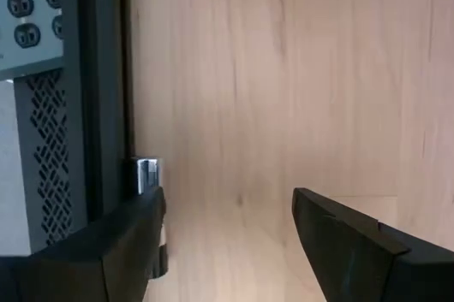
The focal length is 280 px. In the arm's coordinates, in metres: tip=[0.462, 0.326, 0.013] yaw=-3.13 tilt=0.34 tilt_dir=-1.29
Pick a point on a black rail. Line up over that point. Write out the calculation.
Black rail: pixel (107, 106)
Going straight down, the gripper lands at: (233, 195)
Error right in the picture ≈ -0.046 m
Error up in the picture ≈ 0.037 m
Picture right, in the arm's axes = (cos(yaw), sin(yaw)) = (cos(-3.13), sin(-3.13)) = (-1.000, -0.012)
Picture up, in the arm's axes = (-sin(yaw), cos(yaw)) = (0.012, -1.000)
Move = error right × picture right + error up × picture up = -0.046 × (-1.000, -0.012) + 0.037 × (0.012, -1.000) = (0.046, -0.036) m
Goal = tip + move = (0.462, 0.326) + (0.046, -0.036) = (0.508, 0.290) m
Distance to move = √(0.046² + (-0.036)²) = 0.058 m
Lined up before the move (within 0.02 m)? 0.058 ≥ 0.02, so no
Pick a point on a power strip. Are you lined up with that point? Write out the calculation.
Power strip: pixel (18, 29)
Going straight down, the gripper lands at: (233, 195)
Error right in the picture ≈ -0.083 m
Error up in the picture ≈ 0.068 m
Picture right, in the arm's axes = (cos(yaw), sin(yaw)) = (cos(-3.13), sin(-3.13)) = (-1.000, -0.012)
Picture up, in the arm's axes = (-sin(yaw), cos(yaw)) = (0.012, -1.000)
Move = error right × picture right + error up × picture up = -0.083 × (-1.000, -0.012) + 0.068 × (0.012, -1.000) = (0.084, -0.067) m
Goal = tip + move = (0.462, 0.326) + (0.084, -0.067) = (0.546, 0.259) m
Distance to move = √(0.084² + (-0.067)²) = 0.107 m
Lined up (within 0.02 m)? 0.107 ≥ 0.02, so no
